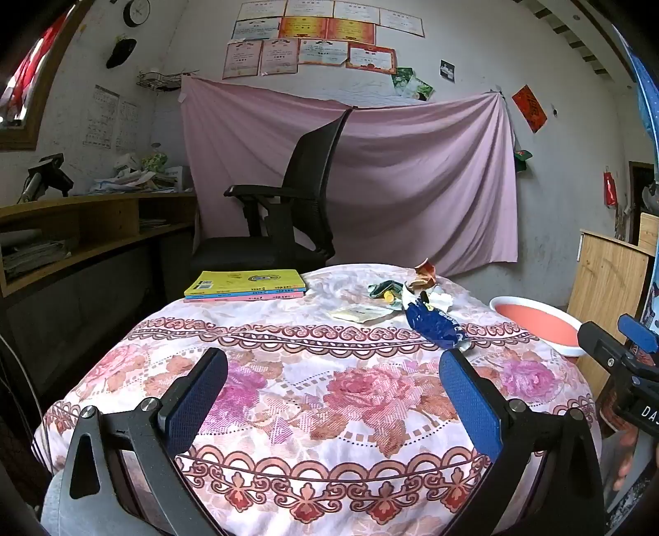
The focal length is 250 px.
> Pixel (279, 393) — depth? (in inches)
around 7.5 inches
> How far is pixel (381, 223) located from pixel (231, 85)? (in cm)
around 106.0 centimeters
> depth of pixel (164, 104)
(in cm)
around 90.1 centimeters
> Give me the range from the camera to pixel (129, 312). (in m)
around 0.874 meters
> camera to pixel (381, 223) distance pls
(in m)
around 1.235 meters
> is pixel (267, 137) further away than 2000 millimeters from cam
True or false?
false
